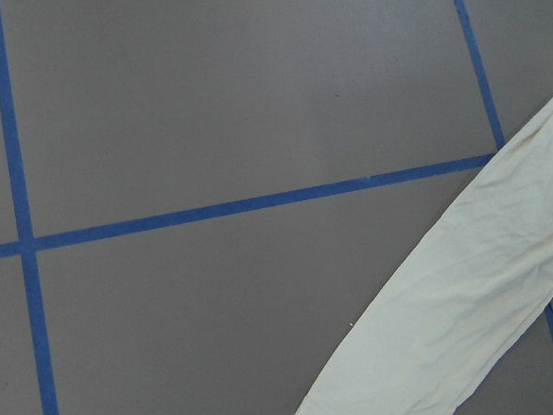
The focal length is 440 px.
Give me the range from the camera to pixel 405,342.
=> 34.6 cm
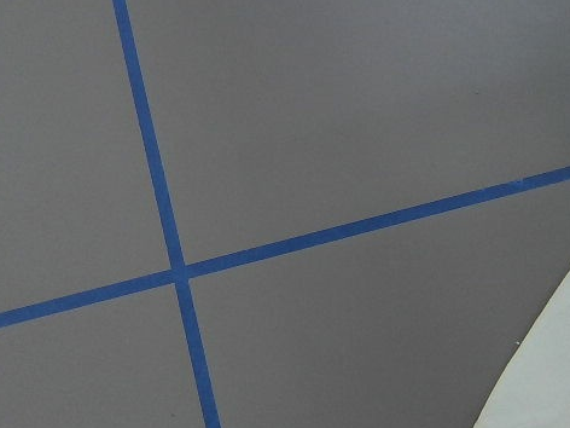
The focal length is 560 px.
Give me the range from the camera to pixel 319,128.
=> 42.8 cm
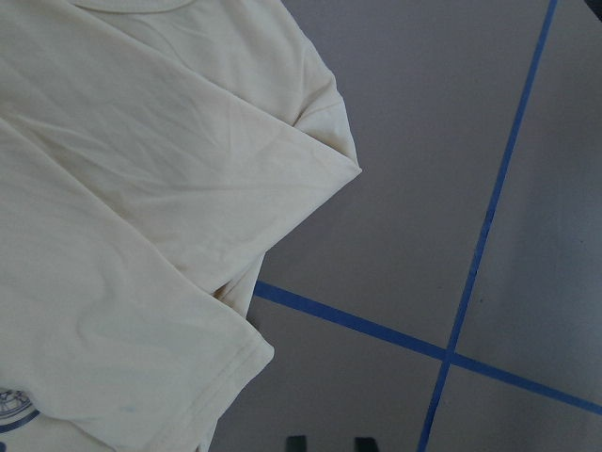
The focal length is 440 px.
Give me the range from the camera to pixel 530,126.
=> 42.5 cm
